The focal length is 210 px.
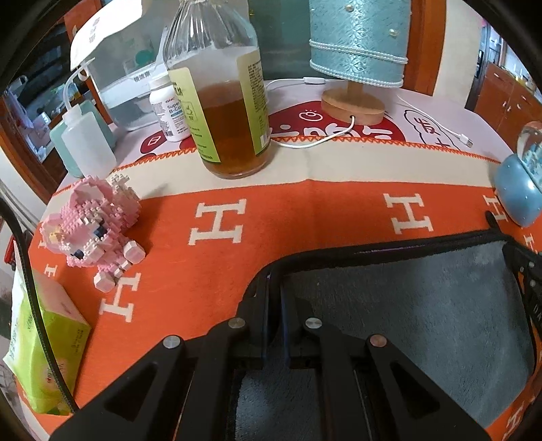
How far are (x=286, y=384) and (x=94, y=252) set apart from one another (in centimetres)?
16.1

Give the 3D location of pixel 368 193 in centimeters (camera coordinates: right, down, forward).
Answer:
(9.1, -3.3, 17.5)

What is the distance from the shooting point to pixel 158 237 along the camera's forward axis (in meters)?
0.171

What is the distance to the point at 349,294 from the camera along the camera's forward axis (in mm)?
117

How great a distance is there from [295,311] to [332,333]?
0.064ft

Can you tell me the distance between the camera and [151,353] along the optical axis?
0.053m

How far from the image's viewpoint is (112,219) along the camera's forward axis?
132 mm

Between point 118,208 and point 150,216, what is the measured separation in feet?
0.160

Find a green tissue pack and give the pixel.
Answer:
(29, 356)

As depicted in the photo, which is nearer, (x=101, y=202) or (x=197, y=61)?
(x=197, y=61)

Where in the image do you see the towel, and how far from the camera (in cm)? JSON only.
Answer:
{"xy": [406, 305], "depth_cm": 10.5}

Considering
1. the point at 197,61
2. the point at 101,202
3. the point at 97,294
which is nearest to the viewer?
the point at 197,61

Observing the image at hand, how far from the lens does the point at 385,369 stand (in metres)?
0.047

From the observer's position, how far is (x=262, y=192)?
0.186m

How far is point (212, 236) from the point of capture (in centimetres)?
16.6

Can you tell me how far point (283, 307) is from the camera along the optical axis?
0.088 metres

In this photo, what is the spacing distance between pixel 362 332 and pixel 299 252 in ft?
0.238

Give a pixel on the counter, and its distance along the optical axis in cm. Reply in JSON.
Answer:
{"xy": [305, 190], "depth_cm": 18.3}

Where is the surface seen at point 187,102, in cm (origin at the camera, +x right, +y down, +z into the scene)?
(-6.1, -9.4, 12.6)

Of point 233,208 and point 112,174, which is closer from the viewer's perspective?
point 233,208
